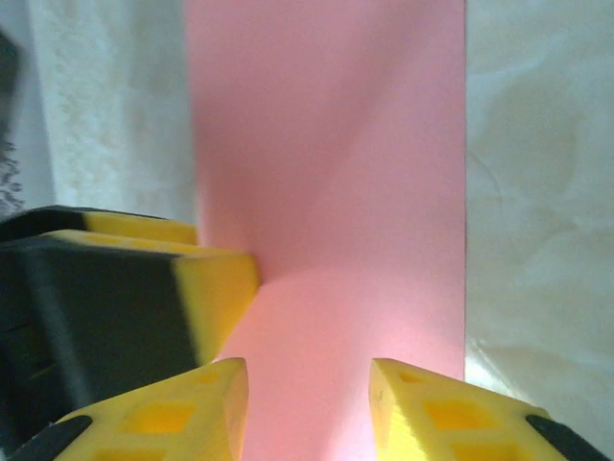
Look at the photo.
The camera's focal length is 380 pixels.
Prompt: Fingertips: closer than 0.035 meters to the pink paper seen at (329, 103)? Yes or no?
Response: No.

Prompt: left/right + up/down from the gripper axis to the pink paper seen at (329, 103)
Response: 0.007 meters right, then 0.057 meters up.

